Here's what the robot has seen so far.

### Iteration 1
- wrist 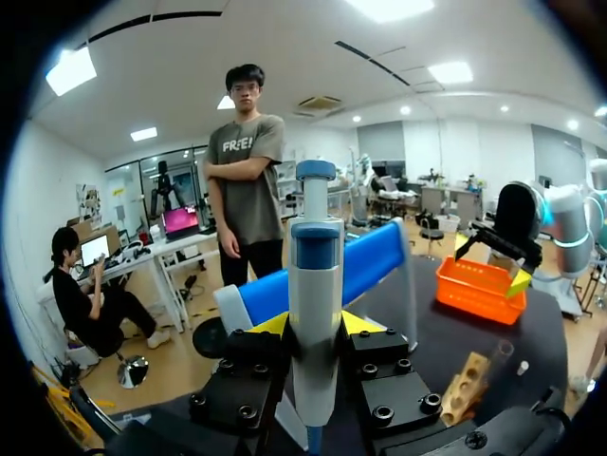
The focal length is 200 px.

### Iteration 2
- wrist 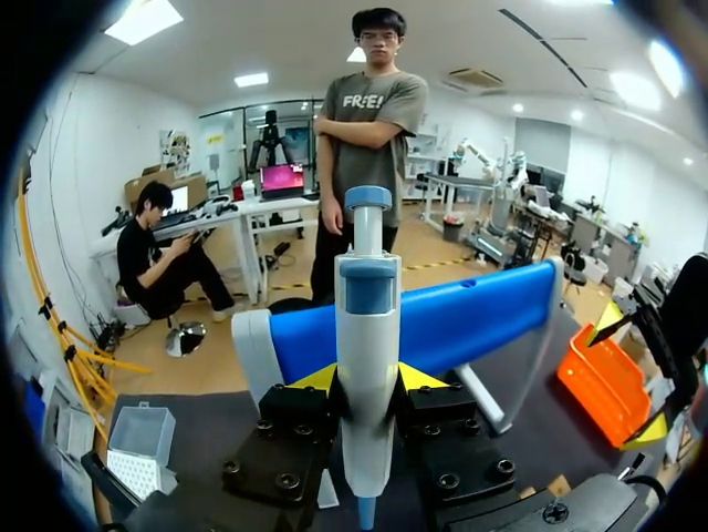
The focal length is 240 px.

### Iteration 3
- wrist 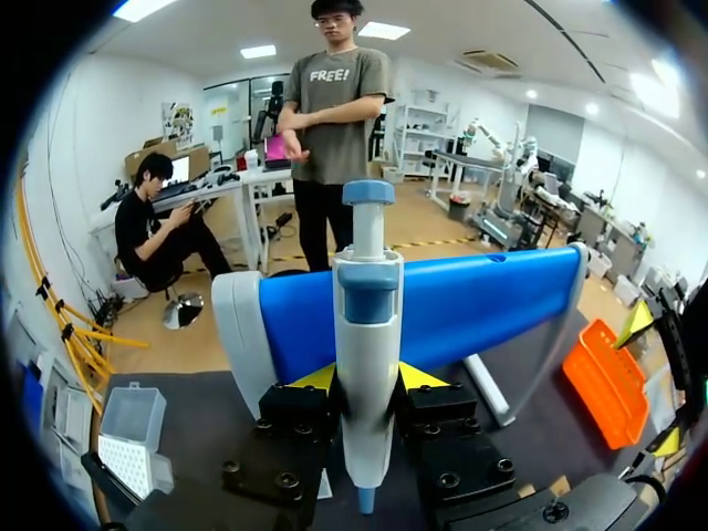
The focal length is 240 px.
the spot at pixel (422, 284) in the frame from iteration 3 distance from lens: 0.1 m
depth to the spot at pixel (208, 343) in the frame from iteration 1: 0.9 m
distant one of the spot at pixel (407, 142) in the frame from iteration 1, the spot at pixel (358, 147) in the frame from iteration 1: The spot at pixel (358, 147) in the frame from iteration 1
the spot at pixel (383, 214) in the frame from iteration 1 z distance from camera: 3.1 m
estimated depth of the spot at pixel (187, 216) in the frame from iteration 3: 1.0 m
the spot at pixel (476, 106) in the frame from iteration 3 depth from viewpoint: 3.6 m
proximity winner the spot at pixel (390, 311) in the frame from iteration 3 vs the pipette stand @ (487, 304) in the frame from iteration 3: The spot at pixel (390, 311) in the frame from iteration 3
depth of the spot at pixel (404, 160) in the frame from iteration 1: 5.0 m
